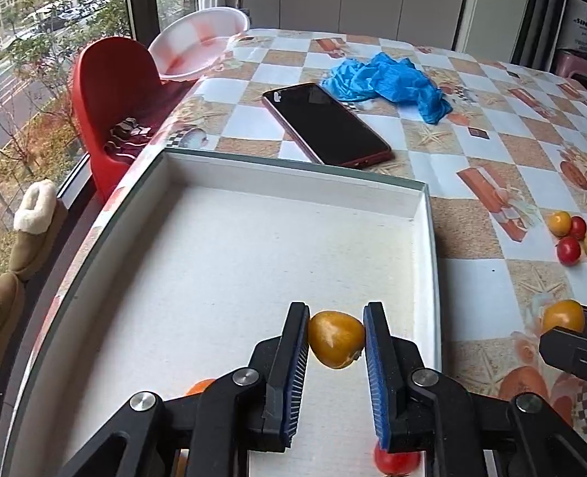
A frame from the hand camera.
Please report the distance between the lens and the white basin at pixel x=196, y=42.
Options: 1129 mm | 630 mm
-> 1129 mm
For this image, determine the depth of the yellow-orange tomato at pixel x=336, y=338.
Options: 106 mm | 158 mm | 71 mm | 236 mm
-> 106 mm
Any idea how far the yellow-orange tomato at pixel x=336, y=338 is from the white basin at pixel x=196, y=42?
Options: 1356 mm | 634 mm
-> 1356 mm
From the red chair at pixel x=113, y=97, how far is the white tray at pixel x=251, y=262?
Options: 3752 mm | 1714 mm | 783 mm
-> 783 mm
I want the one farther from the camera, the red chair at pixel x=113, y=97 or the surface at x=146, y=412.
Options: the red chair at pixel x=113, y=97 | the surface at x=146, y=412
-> the red chair at pixel x=113, y=97
